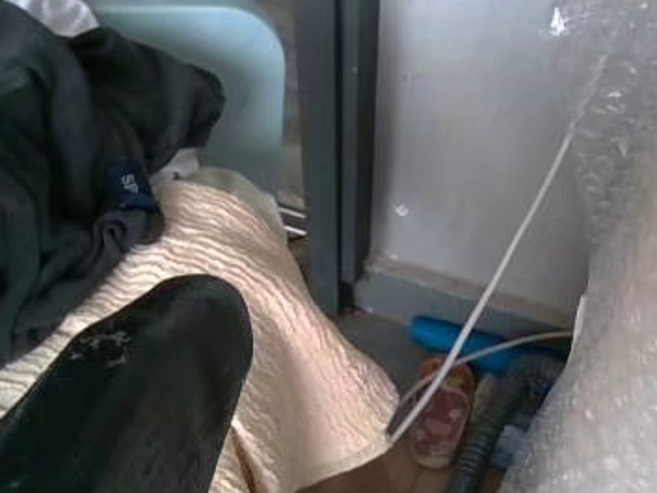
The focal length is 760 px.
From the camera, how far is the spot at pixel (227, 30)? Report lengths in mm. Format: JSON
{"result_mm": 466}

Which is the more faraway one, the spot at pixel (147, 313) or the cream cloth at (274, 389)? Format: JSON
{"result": "cream cloth at (274, 389)"}

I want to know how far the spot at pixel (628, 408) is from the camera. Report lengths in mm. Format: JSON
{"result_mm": 264}

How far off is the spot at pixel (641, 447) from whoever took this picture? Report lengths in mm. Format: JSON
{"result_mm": 265}

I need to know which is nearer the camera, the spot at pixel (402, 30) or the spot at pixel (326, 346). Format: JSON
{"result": "spot at pixel (326, 346)"}

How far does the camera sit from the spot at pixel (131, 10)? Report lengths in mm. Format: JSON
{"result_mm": 455}

